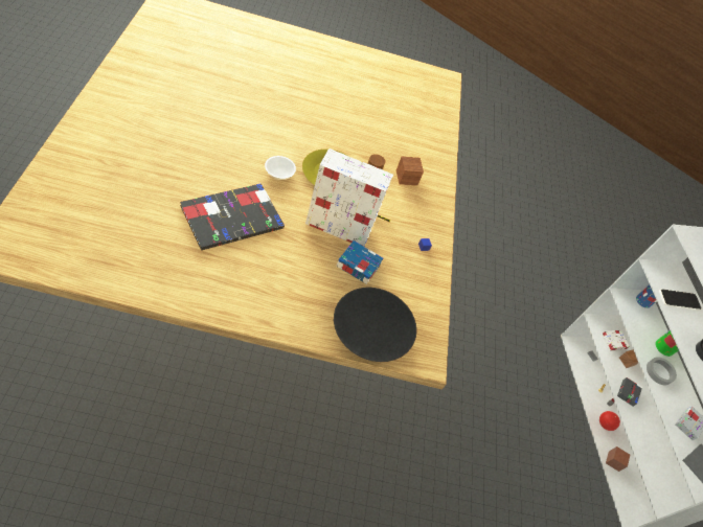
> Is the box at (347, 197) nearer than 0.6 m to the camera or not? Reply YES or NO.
NO
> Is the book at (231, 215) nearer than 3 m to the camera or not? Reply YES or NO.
YES
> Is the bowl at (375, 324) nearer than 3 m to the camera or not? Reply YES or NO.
YES
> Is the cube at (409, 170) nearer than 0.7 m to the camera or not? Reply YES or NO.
NO
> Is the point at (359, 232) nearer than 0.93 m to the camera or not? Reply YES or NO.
NO
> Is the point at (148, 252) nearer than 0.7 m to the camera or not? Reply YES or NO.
NO
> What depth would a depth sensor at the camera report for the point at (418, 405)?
2.27 m
